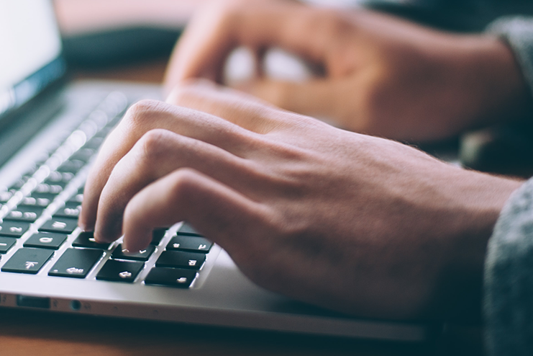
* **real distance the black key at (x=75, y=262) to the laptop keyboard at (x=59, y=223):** 0.04 m
